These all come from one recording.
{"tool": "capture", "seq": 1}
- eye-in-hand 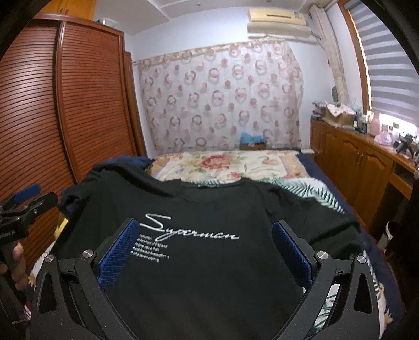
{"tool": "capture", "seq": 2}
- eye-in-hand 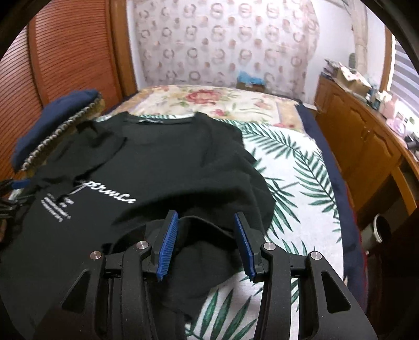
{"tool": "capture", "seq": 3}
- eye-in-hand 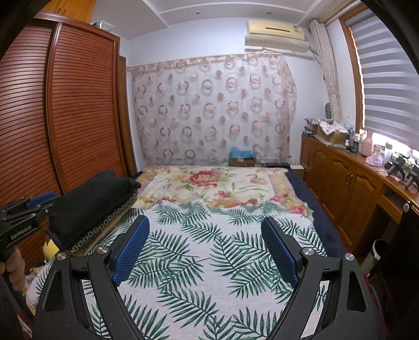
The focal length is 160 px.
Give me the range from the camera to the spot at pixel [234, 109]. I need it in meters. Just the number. 1.94
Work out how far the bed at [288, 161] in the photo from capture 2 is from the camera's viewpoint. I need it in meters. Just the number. 0.21
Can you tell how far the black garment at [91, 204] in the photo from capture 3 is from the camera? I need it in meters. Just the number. 0.32
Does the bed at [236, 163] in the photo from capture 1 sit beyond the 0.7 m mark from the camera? Yep.
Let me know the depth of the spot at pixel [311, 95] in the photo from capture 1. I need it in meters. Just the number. 1.65
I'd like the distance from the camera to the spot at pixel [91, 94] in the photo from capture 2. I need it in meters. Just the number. 0.31
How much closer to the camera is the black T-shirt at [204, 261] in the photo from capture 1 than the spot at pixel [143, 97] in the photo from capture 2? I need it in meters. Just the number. 0.88
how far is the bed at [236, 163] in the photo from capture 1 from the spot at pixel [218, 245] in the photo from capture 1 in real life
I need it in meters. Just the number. 1.07
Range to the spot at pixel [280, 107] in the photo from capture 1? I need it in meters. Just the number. 1.81
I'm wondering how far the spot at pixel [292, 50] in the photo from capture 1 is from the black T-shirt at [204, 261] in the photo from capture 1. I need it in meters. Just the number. 2.44
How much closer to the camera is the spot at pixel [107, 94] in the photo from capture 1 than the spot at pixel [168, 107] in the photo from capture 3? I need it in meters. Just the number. 1.04
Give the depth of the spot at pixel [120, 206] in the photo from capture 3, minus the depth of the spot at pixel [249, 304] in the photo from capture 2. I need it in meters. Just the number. 0.31
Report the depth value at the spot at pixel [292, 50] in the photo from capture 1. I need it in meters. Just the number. 1.44
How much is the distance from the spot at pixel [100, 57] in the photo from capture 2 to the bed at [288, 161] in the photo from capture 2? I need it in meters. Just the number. 1.36
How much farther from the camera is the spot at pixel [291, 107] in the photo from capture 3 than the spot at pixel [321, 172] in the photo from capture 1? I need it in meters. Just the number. 0.83
